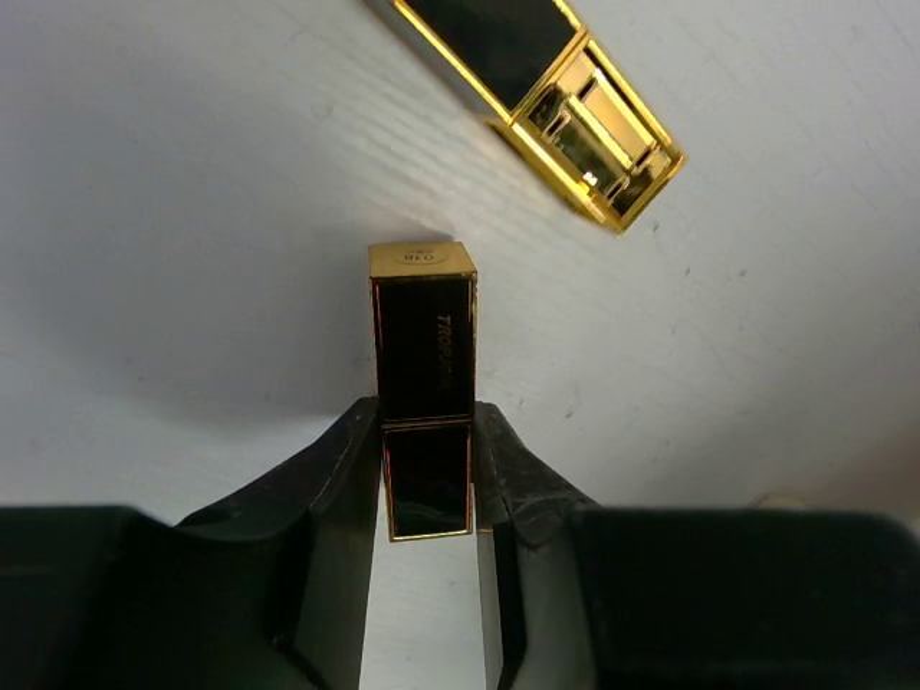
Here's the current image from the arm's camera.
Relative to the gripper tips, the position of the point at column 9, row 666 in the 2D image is lower.
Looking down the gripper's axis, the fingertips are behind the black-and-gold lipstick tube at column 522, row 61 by 2.8 cm.
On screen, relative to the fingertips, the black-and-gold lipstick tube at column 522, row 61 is higher.
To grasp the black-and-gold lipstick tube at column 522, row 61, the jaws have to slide right.
